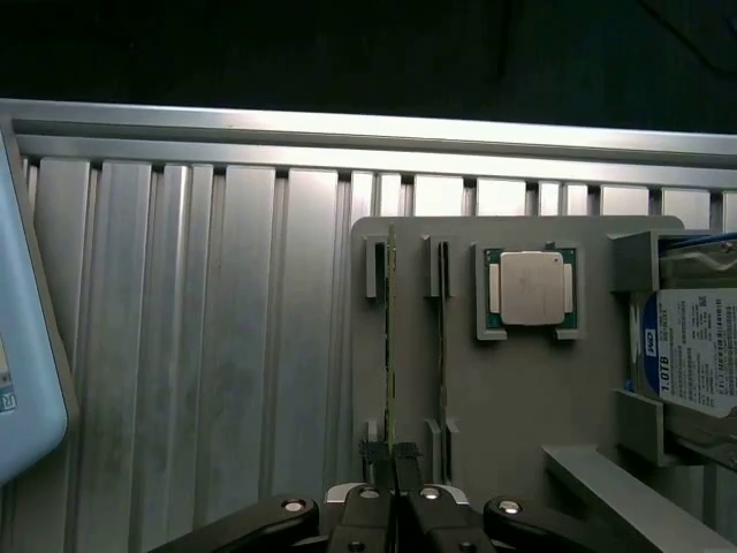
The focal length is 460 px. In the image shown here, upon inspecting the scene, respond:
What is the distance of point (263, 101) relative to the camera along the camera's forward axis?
1.15 metres

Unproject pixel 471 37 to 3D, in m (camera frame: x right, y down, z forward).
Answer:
(0.273, -0.641, 1.180)

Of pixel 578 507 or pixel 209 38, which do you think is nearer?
pixel 578 507

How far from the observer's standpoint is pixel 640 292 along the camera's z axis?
0.26m

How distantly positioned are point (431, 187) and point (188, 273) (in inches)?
6.40

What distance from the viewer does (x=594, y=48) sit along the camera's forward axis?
1191 mm

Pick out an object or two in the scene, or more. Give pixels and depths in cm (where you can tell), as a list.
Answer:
- hard drive (694,351): 21.9 cm
- slatted metal table (230,333): 28.2 cm
- grey holder (518,403): 27.7 cm
- ram (392,333)
- processor chip (531,288): 26.5 cm

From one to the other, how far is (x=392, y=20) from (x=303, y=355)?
3.810 feet

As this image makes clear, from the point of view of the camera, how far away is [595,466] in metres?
0.25

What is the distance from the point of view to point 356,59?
1168mm

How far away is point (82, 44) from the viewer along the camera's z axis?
1146 mm

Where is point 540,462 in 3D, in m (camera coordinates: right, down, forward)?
(0.106, 0.111, 0.276)

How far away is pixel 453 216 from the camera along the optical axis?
0.942 ft

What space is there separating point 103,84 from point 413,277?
3.988ft

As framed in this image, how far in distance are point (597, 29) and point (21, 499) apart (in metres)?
1.48

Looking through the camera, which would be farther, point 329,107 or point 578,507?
point 329,107

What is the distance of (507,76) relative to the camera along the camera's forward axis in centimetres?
117.6

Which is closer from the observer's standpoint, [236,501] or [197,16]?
[236,501]
